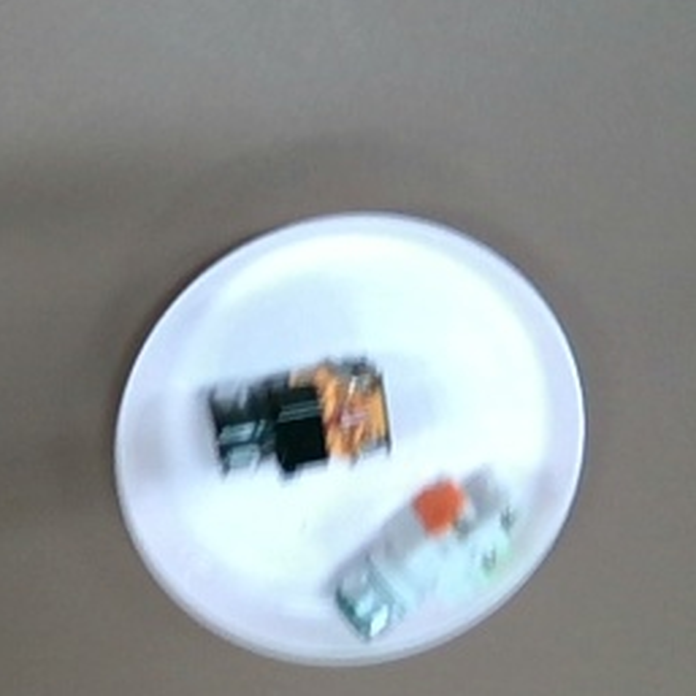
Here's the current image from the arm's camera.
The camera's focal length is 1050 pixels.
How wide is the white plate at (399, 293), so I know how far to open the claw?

Close to 18.7 cm.

